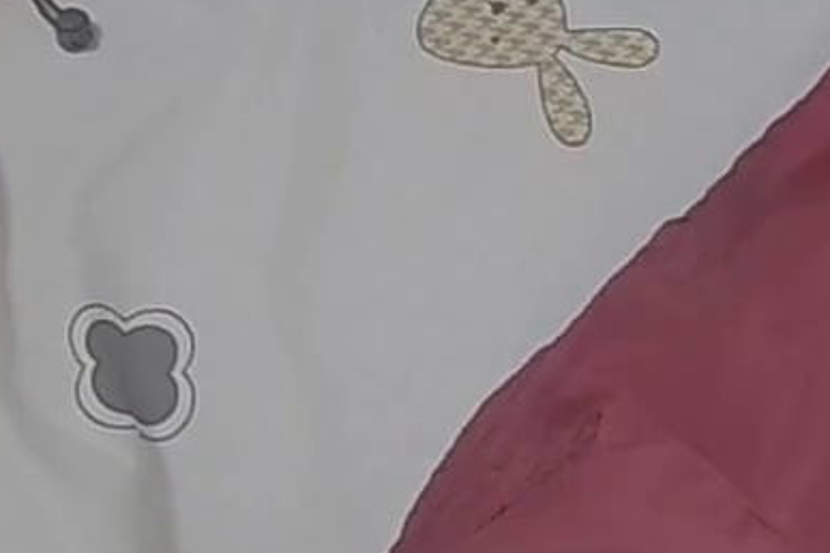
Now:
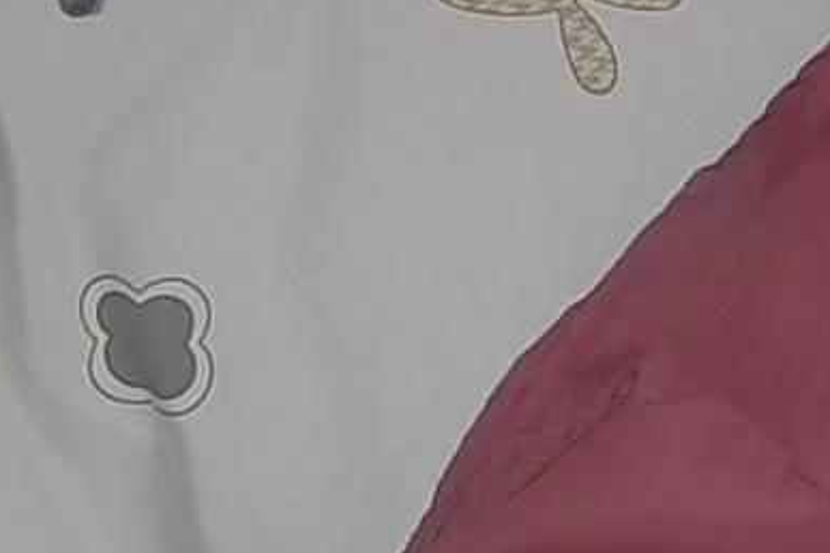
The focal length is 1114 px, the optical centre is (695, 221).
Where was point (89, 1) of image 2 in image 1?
[86, 37]
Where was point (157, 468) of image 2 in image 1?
[139, 491]
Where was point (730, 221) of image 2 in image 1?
[695, 273]
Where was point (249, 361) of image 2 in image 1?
[231, 391]
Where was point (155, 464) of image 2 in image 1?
[137, 487]
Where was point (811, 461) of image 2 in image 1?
[767, 505]
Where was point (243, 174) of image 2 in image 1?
[230, 212]
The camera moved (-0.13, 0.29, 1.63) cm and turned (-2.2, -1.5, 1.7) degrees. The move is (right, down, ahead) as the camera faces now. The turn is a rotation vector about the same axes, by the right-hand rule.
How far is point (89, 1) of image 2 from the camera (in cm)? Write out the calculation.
Same point in image 1: (86, 37)
Lens distortion: too large to triangulate
Estimated depth ≈ 34.4 cm
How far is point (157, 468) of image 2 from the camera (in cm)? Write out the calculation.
Same point in image 1: (139, 491)
Lens distortion: too large to triangulate
Estimated depth ≈ 29.0 cm
